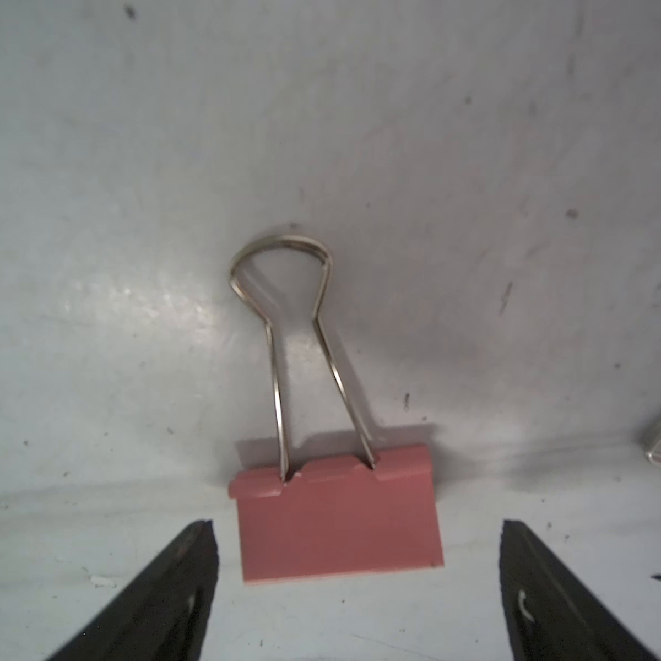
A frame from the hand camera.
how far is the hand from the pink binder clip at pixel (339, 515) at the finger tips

0.9cm

